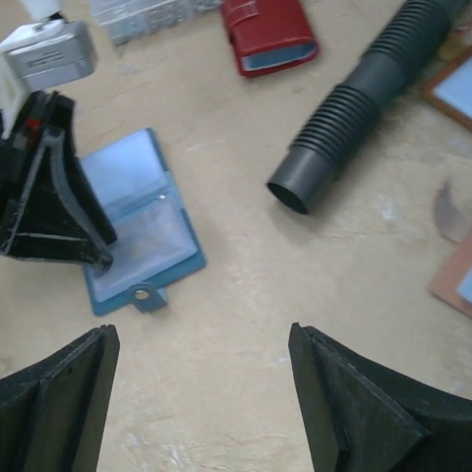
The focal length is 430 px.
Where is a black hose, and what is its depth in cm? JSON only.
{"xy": [330, 138], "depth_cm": 31.3}
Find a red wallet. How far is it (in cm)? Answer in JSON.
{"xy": [266, 24], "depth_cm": 38.7}
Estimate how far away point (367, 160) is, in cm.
34.3
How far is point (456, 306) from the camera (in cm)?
27.9
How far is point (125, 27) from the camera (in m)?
0.460
